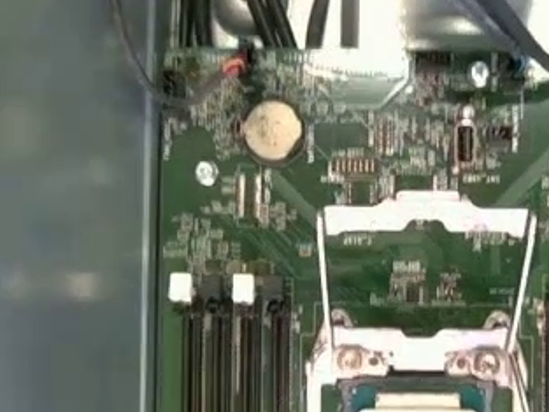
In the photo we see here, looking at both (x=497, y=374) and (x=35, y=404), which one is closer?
(x=35, y=404)

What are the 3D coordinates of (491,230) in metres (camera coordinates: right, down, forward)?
(0.073, 0.008, 0.227)

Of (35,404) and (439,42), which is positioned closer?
(35,404)

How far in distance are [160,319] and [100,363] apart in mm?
41

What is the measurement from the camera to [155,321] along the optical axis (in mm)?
247

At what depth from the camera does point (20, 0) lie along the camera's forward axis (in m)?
0.165

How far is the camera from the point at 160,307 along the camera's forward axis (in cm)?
24.8

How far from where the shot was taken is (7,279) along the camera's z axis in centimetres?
16.0

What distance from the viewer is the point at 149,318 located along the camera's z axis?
244 mm

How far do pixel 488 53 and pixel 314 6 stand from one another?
0.219 ft

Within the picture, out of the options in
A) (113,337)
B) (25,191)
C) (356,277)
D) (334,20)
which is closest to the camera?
(25,191)

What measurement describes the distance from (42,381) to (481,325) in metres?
0.137

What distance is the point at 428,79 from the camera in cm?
24.2

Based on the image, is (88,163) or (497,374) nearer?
(88,163)

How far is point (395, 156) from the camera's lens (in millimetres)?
241

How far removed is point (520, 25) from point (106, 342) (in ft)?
0.503

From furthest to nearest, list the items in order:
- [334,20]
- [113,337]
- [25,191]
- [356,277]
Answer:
1. [334,20]
2. [356,277]
3. [113,337]
4. [25,191]

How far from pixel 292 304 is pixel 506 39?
111mm

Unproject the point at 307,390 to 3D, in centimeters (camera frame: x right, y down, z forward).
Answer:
(1.1, 6.3, 23.5)

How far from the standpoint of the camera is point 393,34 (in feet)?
0.852

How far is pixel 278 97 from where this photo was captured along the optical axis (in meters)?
0.250

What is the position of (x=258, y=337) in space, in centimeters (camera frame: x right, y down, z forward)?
(-0.5, 4.5, 23.8)

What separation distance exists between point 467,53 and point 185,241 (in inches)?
4.66
